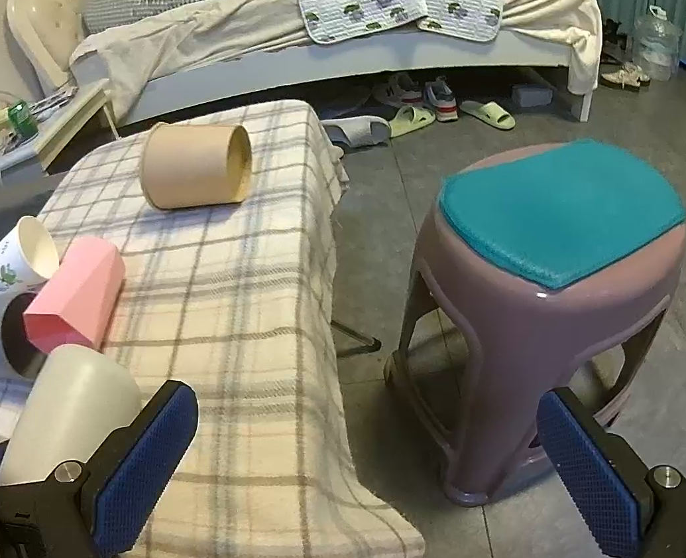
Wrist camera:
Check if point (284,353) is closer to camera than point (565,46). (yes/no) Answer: Yes
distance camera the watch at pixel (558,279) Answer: I can't spot any watch.
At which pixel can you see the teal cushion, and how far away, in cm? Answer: (555,260), 33.9 centimeters
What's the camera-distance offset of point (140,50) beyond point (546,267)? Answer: 79.1 centimeters
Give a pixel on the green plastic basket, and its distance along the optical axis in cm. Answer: This photo doesn't show any green plastic basket.
